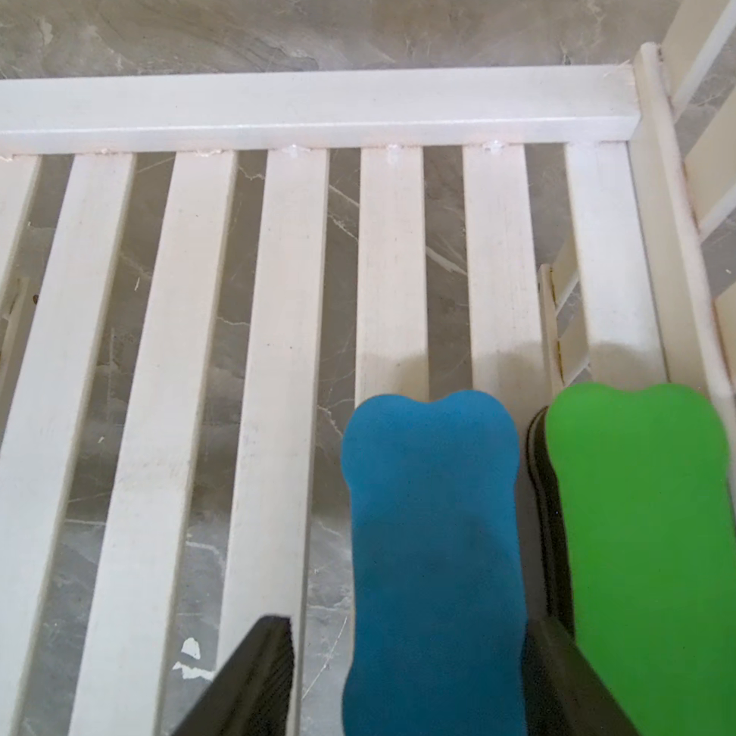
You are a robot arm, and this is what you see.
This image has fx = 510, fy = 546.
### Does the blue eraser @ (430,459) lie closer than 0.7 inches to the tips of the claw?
No

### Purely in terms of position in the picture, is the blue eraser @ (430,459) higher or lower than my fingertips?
Higher

